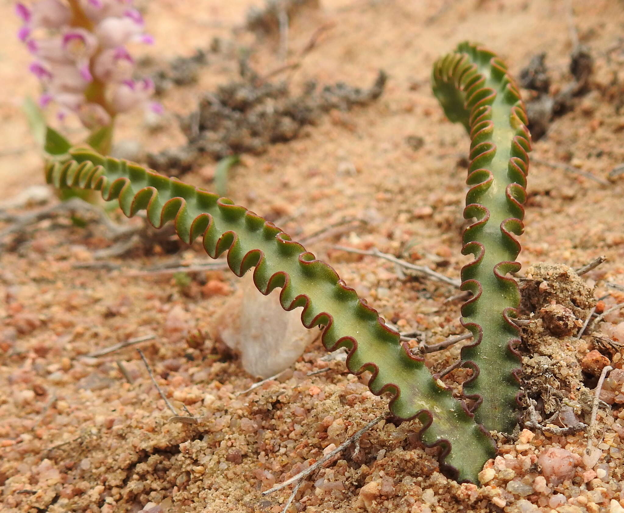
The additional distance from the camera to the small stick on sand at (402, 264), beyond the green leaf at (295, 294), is 32 millimetres.
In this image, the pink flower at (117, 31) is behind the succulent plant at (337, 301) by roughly 79 millimetres.
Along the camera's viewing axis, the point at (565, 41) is 241 millimetres out.
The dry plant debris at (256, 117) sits 240 millimetres from the camera.
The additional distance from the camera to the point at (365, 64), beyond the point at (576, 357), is 151 millimetres.
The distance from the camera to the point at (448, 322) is 153 millimetres.
